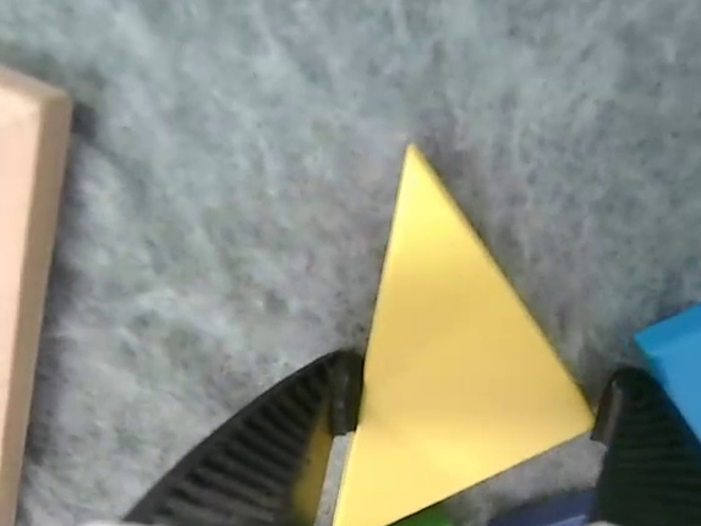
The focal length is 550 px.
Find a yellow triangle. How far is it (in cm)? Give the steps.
Pixel: (471, 394)
Edge pixels: (368, 344), (574, 385)
Span in the image = sqrt((574 - 368)^2 + (385 - 344)^2) = 210 px
Actual span: about 4.2 cm
Distance from the camera = focal length * actual span / span in the image = 550 * 4.2 / 210 = 11.0 cm
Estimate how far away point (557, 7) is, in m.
0.086
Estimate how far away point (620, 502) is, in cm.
8.1
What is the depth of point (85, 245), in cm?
10.6
